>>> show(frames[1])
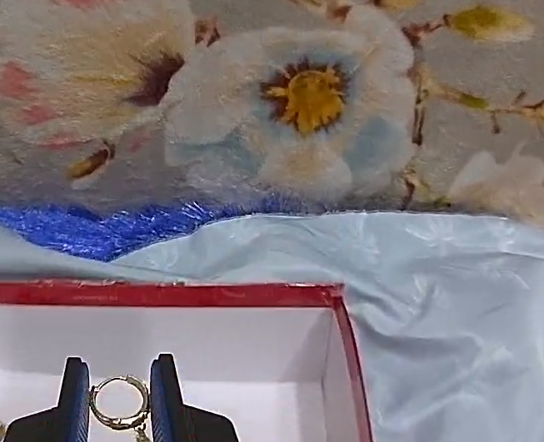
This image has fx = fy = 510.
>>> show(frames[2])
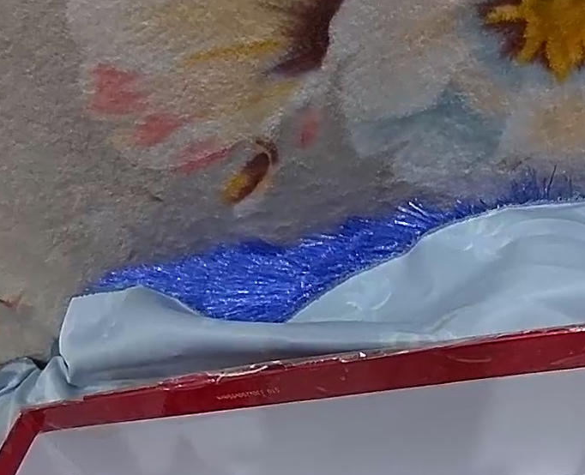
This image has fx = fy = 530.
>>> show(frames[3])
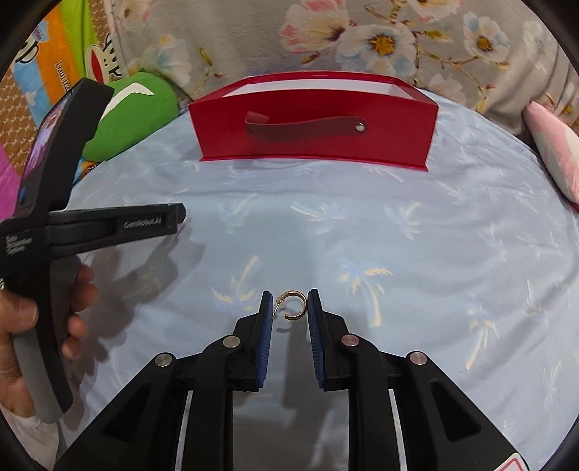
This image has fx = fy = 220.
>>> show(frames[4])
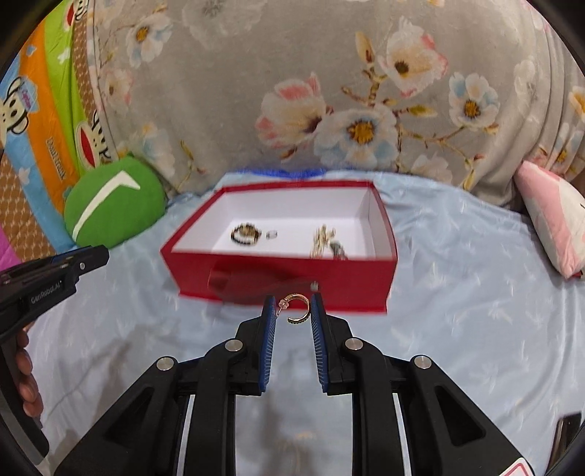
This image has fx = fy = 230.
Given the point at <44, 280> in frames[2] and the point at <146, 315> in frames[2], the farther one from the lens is the point at <44, 280> in frames[2].
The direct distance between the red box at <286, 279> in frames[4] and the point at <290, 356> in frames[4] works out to 9.4 centimeters.
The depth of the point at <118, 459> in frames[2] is 26.7 centimeters.
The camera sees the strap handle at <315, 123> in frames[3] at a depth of 22.2 centimeters.
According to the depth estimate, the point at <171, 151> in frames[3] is 35.2 centimeters from the camera.
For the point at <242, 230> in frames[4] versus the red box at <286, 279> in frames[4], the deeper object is the point at <242, 230> in frames[4].
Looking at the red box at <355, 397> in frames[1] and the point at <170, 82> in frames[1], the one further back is the point at <170, 82> in frames[1].
